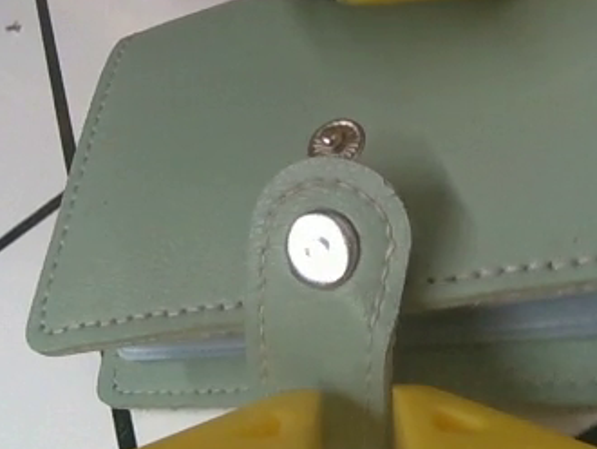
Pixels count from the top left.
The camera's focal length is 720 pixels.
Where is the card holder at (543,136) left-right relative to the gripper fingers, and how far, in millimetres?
25 millimetres to the right
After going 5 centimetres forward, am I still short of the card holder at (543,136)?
No
